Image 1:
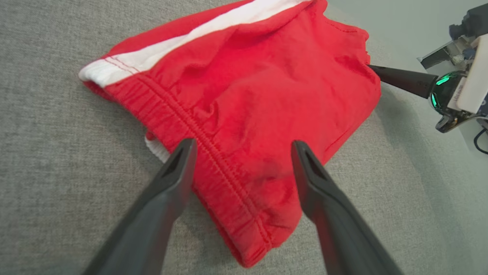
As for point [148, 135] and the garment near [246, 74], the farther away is the garment near [246, 74].
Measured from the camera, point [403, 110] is 333 mm away.
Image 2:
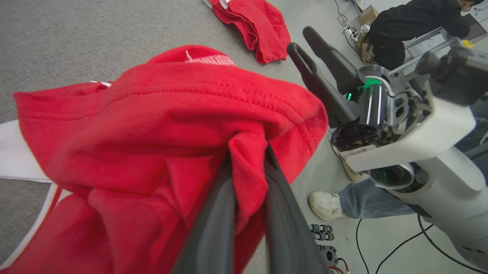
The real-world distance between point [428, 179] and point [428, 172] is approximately 7 mm.
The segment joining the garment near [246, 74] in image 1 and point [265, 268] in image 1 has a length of 128 mm.
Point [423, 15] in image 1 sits 831 mm from the camera.
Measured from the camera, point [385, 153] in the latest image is 123 mm away.
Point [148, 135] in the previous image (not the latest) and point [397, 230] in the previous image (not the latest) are 235 mm apart.
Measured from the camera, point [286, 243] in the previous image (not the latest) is 152 mm away.
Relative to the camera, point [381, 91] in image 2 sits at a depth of 141 mm.
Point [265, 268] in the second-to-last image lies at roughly 140 mm from the camera.
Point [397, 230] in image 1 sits 223 mm from the camera.
